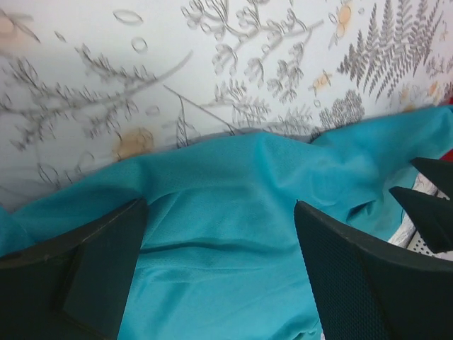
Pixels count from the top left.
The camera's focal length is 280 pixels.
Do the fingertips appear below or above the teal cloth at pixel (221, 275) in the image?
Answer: Above
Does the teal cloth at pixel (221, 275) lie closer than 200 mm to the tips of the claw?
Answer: Yes
